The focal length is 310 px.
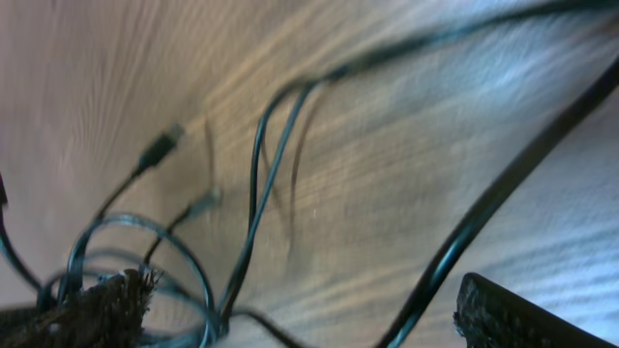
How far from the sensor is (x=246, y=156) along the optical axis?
24.1cm

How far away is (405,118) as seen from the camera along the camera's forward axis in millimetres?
160

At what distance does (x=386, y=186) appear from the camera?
0.178 m

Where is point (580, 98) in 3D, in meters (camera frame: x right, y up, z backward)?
(0.105, 0.028, -0.119)

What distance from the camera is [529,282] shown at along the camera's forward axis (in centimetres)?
14.8

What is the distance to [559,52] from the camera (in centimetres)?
11.8

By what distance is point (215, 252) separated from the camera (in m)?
0.309

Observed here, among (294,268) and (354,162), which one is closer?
(354,162)

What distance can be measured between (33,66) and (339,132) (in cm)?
53.5

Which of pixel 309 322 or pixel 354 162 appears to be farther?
pixel 309 322

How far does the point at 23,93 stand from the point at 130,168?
1.163 feet

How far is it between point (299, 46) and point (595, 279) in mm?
183

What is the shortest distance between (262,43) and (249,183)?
10.4 cm

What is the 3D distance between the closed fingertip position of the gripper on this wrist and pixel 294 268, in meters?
0.156

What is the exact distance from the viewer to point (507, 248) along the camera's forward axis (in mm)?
149

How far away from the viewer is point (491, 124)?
13.8cm

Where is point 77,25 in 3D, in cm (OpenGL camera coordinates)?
(-25.5, 16.4, -34.7)

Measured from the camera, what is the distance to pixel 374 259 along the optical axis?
0.648 feet

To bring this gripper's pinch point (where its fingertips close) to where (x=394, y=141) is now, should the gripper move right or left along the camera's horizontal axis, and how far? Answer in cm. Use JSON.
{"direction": "right", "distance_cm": 4.7}

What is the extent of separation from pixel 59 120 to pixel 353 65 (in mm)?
502

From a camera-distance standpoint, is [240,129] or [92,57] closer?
[240,129]

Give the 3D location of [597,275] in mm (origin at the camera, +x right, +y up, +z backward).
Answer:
(123, -43, -132)

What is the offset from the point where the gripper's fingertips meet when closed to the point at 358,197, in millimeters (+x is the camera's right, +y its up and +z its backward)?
(32, 19, -97)

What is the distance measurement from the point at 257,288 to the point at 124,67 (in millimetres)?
253

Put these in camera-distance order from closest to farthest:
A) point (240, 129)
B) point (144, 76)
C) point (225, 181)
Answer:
point (240, 129), point (225, 181), point (144, 76)

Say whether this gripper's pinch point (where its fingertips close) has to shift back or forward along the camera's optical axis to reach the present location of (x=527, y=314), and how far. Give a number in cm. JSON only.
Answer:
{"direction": "back", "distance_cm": 2.7}

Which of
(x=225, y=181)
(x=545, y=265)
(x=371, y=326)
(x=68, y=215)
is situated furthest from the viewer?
(x=68, y=215)
